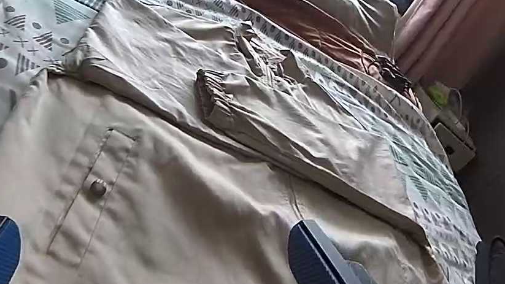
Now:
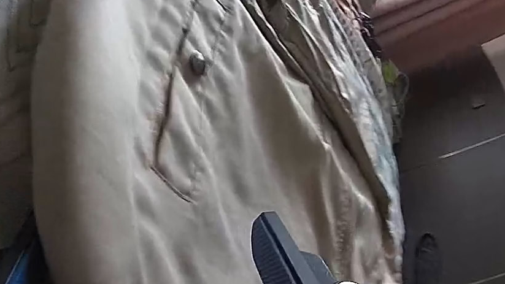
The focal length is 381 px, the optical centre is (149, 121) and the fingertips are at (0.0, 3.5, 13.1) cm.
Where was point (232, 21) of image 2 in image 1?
[140, 146]
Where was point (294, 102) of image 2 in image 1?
[220, 188]
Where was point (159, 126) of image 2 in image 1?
[55, 230]
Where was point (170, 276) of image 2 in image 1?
out of view
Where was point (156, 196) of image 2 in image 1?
[44, 267]
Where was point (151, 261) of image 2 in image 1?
out of view
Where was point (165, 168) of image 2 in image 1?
[56, 253]
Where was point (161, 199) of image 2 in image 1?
[49, 269]
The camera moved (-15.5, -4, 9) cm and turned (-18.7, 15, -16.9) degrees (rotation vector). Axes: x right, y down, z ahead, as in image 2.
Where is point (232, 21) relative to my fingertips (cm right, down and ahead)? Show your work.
Match in image 1: (140, 146)
Lens distortion: small
Without the rotation = (140, 146) rotated by (18.7, -15, 16.9) degrees = (48, -1)
Shift in x = 48 - 232 = -184 px
Pixels from centre = 48 - 149 = -101 px
Depth = (focal length * move right - pixels from centre * move ahead) / shift = (381 * (-15.5) - (-101) * 9) / (-184) = (-5905.5 - (-909)) / (-184) = -4996.5 / (-184) = 27.2 cm
Right of the camera ≈ 6.2 cm
Down from the camera ≈ -7.5 cm
Offset = (right, down, depth) - fingertips = (6.2, -7.5, 27.2) - (0.0, 3.5, 13.1) = (6.2, -11.0, 14.1) cm
If I closed now, would that point be between the fingertips? no
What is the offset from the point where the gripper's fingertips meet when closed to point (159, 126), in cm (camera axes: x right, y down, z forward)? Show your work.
Match in image 1: (55, 230)
Lens distortion: small
Without the rotation = (55, 230) rotated by (18.7, -15, 16.9) degrees = (-68, 59)
Shift in x = -68 - 159 = -227 px
Pixels from centre = -68 - 149 = -217 px
Depth = (focal length * move right - pixels from centre * move ahead) / shift = (381 * (-15.5) - (-217) * 9) / (-227) = (-5905.5 - (-1953)) / (-227) = -3952.5 / (-227) = 17.4 cm
Right of the camera = (x - centre x) * depth / focal length = (159 - 149) * 17.4 / 381 = 0.5 cm
Down from the camera = (y - centre y) * depth / focal length = (126 - 121) * 17.4 / 381 = 0.2 cm
Offset = (right, down, depth) - fingertips = (0.5, 0.2, 17.4) - (0.0, 3.5, 13.1) = (0.5, -3.3, 4.3) cm
If I closed now, would that point be between the fingertips? no
